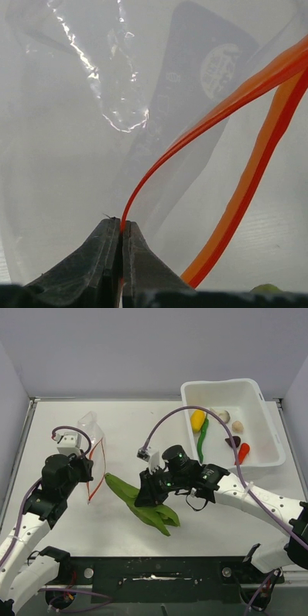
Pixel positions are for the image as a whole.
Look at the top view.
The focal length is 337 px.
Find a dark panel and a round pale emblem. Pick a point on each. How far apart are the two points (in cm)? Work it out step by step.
Dark panel: at (187, 100), depth ≈ 39.7 cm
Round pale emblem: at (223, 64), depth ≈ 42.4 cm
Offset in the image plane ≈ 7.2 cm
Depth offset = 42.4 − 39.7 = 2.7 cm
Distance = √(offset in the image plane² + depth offset²) = √(7.2² + 2.7²) = 7.7 cm
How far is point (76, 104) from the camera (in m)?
0.364
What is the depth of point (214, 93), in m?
0.407
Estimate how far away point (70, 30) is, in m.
0.391
